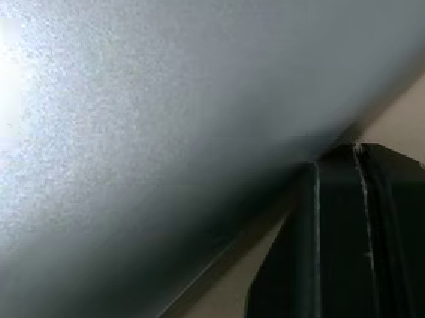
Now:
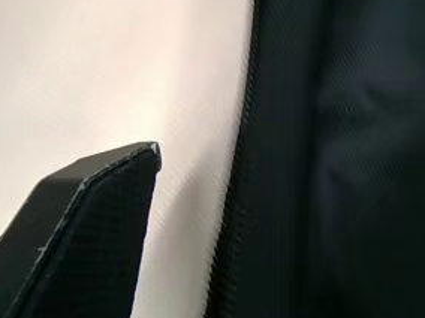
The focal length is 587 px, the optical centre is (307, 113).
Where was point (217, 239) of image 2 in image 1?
out of view
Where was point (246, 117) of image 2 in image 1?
out of view
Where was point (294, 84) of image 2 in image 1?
out of view
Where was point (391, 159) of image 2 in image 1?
out of view
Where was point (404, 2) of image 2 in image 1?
out of view
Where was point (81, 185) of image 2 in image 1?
on the gripper
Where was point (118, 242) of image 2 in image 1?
on the gripper
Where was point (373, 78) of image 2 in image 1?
out of view
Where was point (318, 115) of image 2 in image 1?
out of view
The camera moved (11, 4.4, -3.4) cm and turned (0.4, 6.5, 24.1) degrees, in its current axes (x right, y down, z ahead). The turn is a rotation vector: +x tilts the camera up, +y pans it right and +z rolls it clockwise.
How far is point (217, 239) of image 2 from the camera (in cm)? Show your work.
In image 1: out of view, so can't triangulate
Estimated depth ≈ 10.5 cm
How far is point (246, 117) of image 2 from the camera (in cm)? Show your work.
In image 1: out of view, so can't triangulate
Estimated depth ≈ 11.2 cm
